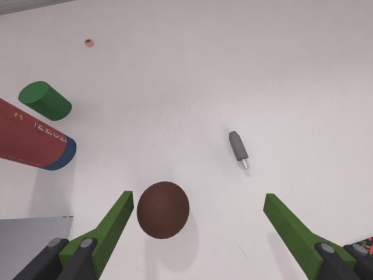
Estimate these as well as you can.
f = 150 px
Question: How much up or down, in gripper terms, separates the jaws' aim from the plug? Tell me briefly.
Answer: Just 26 mm up.

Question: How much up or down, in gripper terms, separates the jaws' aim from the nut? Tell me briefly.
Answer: Just 168 mm up.

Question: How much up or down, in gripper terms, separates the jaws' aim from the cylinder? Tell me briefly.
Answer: Just 73 mm up.

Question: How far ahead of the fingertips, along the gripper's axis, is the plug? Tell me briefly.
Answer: Roughly 46 mm ahead of the tips.

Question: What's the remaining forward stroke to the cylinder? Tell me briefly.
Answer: It's 79 mm.

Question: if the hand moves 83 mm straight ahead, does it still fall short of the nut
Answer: Yes.

